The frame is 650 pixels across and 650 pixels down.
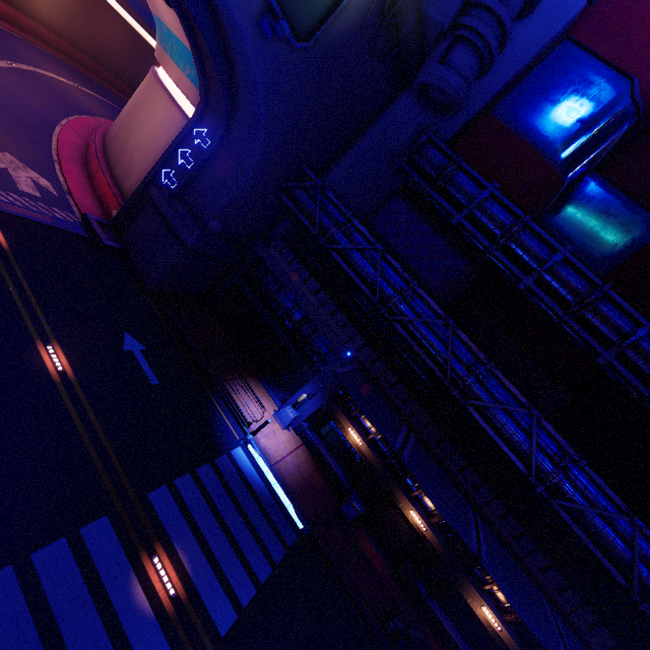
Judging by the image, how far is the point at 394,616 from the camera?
13.7 meters

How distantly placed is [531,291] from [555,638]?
48.1ft

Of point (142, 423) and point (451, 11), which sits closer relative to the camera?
point (142, 423)

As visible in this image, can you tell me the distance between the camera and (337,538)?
1538cm

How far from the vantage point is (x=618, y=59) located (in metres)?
17.8

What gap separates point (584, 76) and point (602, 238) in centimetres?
1128

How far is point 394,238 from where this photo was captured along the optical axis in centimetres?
2084

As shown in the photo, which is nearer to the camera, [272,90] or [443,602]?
[272,90]

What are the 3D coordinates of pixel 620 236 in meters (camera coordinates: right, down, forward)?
(21.69, -6.53, 23.89)

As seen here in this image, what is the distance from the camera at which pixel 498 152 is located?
19641mm

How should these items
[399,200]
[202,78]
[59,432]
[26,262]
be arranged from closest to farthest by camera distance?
1. [59,432]
2. [26,262]
3. [202,78]
4. [399,200]

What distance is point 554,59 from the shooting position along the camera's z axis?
750 inches

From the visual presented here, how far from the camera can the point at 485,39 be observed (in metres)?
13.9

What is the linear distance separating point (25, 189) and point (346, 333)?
1773 centimetres

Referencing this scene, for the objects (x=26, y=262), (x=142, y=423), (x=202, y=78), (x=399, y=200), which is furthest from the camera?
(x=399, y=200)

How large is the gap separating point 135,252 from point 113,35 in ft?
138

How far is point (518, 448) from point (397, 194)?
621 inches

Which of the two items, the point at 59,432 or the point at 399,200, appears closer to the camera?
the point at 59,432

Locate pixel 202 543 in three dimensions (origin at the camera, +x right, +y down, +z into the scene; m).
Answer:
(-3.98, 7.11, 10.56)

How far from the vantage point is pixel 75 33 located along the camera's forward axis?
37312 mm

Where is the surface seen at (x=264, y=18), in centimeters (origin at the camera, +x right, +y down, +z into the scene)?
(-207, -1048, 1112)

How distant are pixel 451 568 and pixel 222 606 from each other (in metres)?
11.5

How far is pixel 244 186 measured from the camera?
1669 cm
